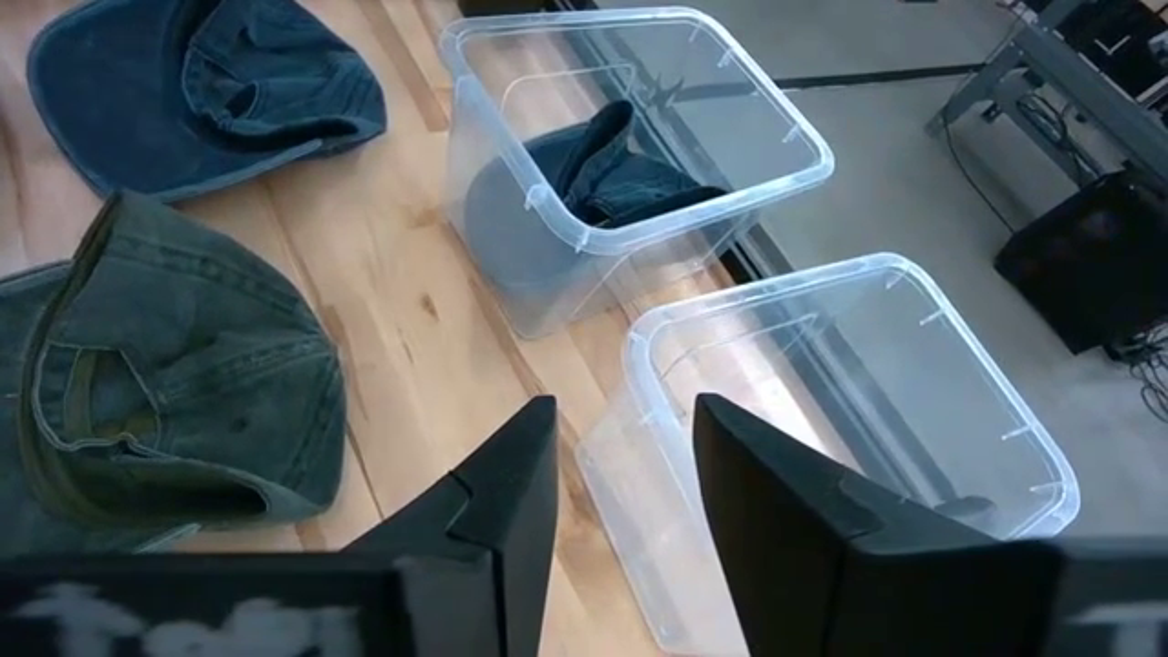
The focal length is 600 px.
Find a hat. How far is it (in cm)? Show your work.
Location: (172, 385)
Edge pixels: (172, 212), (172, 537)
Size in the image = 537 − 212 = 325 px
True size ≈ 16.9 cm
Distance = focal length × true size ÷ size in the image = 600 × 16.9 ÷ 325 = 31.2 cm
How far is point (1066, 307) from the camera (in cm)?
210.3
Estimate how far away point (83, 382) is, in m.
0.315
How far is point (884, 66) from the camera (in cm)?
287.7
